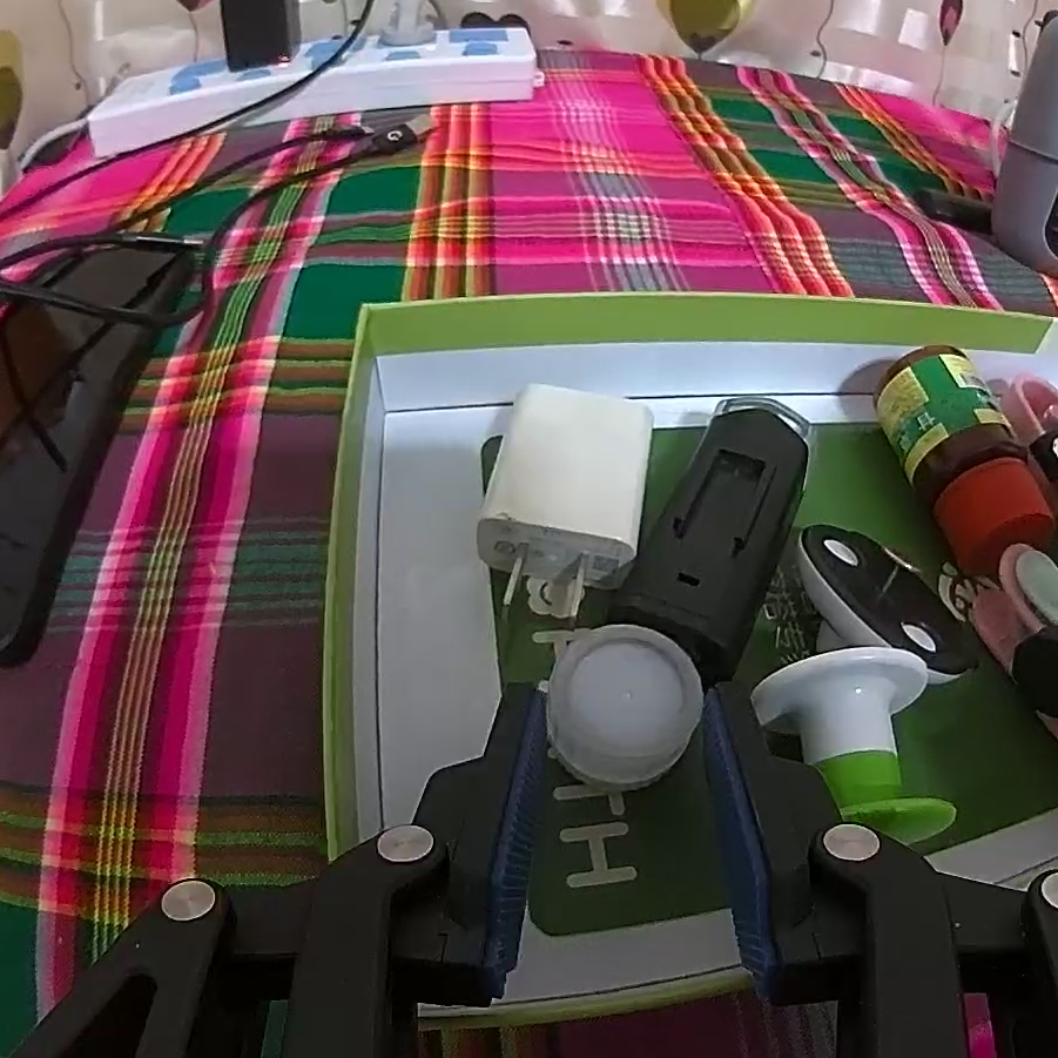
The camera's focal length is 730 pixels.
Q: Viewed in portrait after an anticlockwise quarter-turn, does the black phone lie toward the bottom or top?
A: bottom
Q: Which of the two gets the larger horizontal pixel coordinate, the white plug or the black phone?
A: the white plug
